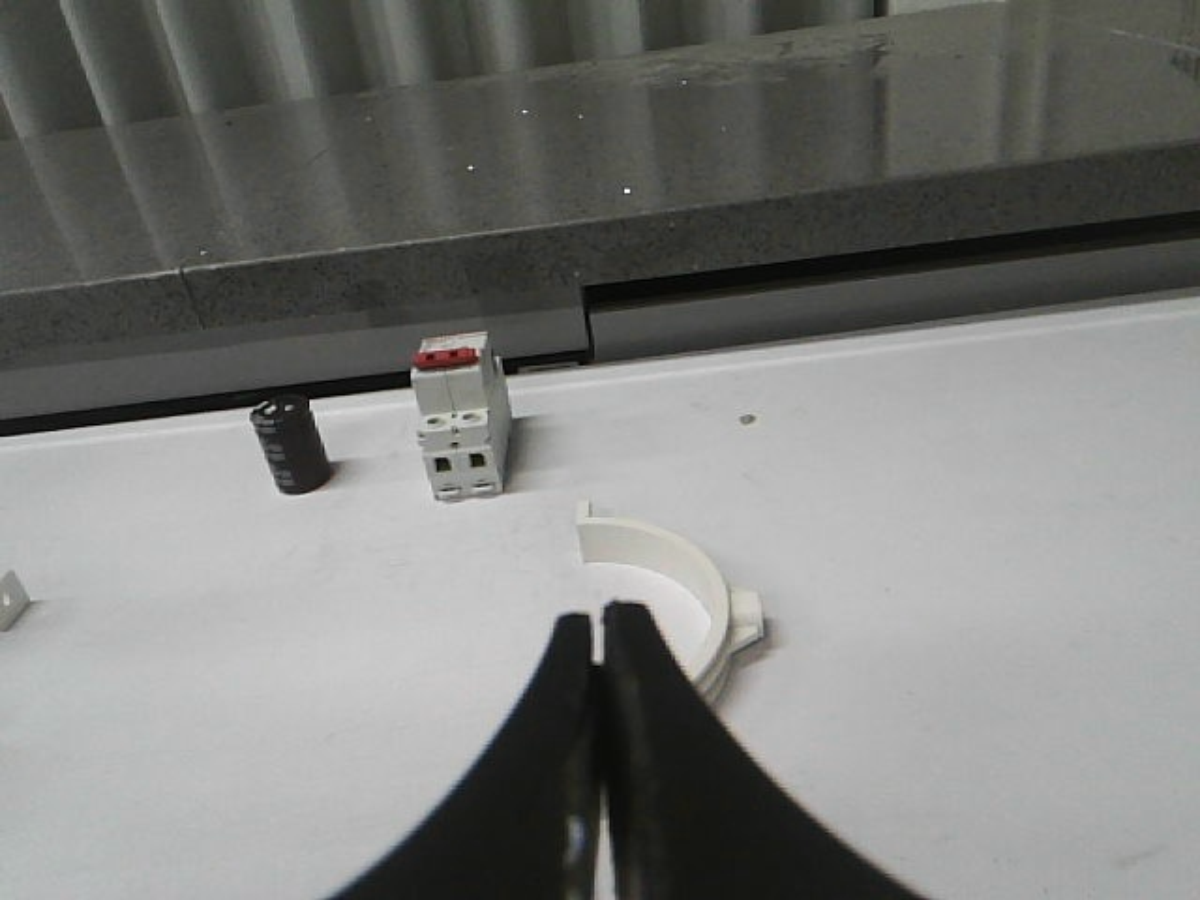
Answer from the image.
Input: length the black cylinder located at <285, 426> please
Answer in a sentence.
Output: The longest measurement of the black cylinder located at <285, 426> is around 0.052 metres.
